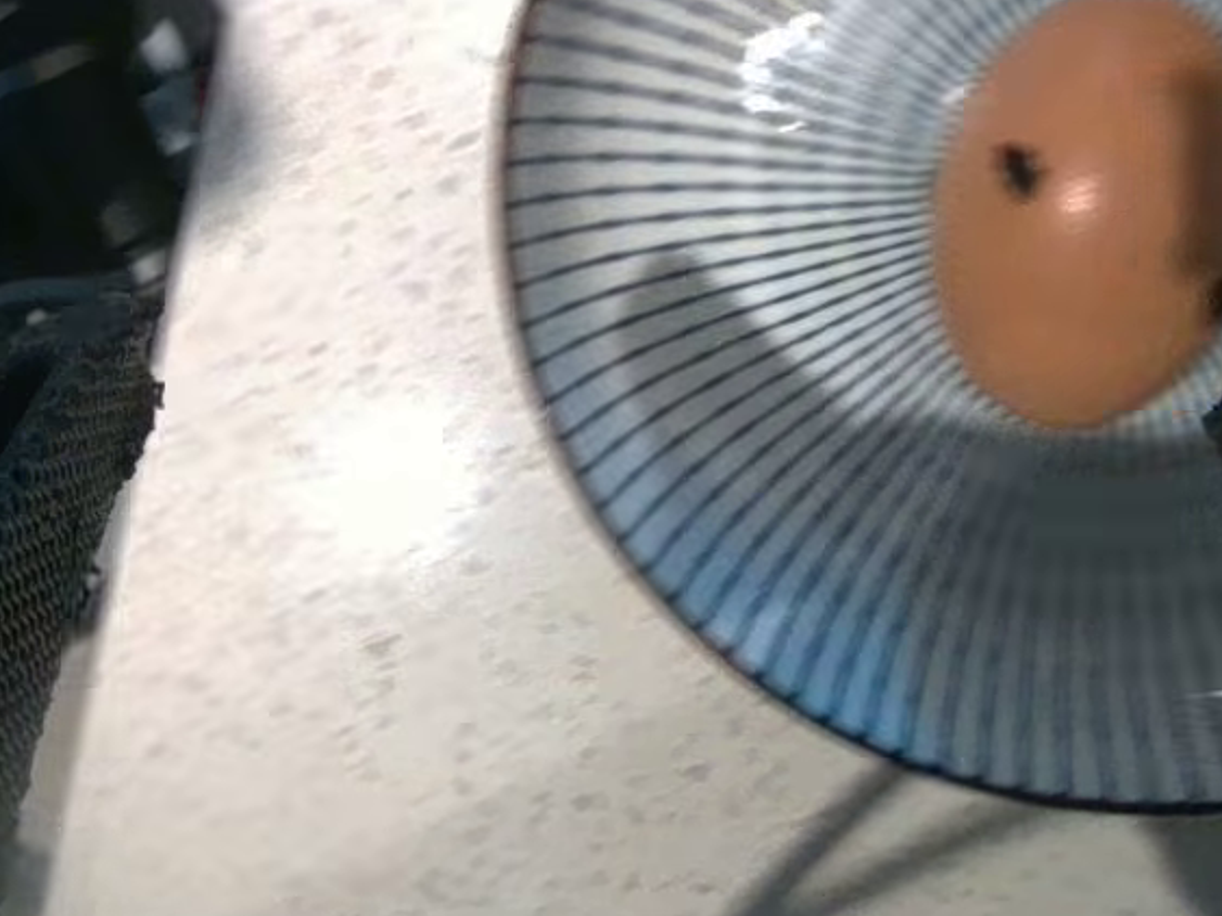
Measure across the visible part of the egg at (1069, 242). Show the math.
True span ≈ 5.2 cm
Opposite edges: (971, 381), (1219, 32)
Span in pixels = √((1219 - 971)² + (381 - 32)²) = 428 px
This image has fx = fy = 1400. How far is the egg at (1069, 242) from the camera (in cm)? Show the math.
Depth = focal length × true span / span in pixels = 1400 × 5.2 / 428 = 17.0 cm
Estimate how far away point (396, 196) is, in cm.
24.3
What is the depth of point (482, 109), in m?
0.233
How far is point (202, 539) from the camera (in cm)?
27.3
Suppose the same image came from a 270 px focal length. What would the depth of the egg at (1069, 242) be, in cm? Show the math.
Depth = focal length × true span / span in pixels = 270 × 5.2 / 428 = 3.3 cm
